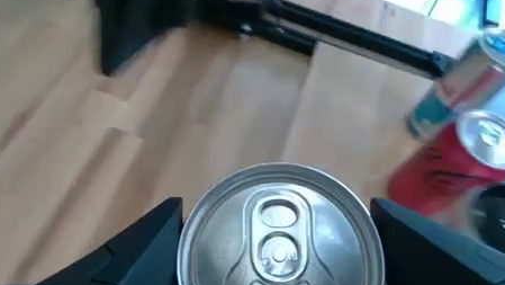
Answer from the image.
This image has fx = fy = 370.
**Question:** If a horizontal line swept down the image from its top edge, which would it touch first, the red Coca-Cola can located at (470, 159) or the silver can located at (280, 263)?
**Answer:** The red Coca-Cola can.

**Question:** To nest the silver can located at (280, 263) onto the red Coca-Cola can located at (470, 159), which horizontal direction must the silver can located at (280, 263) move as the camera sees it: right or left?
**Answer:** Right.

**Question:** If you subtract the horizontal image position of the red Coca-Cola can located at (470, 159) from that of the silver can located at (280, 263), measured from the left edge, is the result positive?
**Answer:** No.

